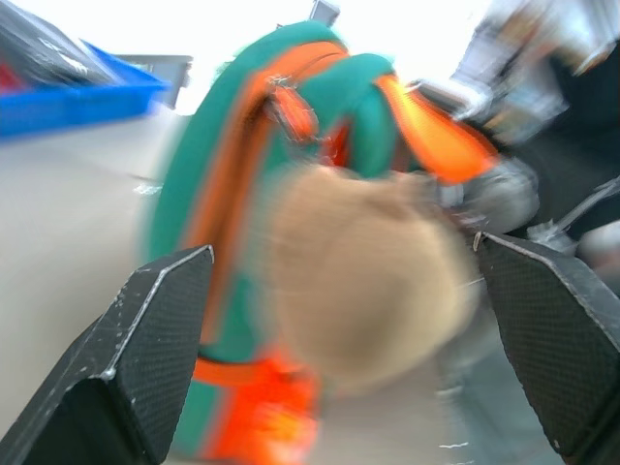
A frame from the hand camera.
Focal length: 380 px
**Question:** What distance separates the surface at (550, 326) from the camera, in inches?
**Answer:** roughly 2.8 inches

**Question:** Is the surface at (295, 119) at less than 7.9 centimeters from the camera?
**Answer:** no

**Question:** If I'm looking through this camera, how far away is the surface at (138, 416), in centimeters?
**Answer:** roughly 6.1 centimeters

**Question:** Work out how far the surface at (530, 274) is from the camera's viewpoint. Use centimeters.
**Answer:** roughly 7.8 centimeters

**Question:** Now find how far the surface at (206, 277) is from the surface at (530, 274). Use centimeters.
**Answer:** roughly 7.5 centimeters

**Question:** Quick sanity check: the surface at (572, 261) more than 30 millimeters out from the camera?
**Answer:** yes

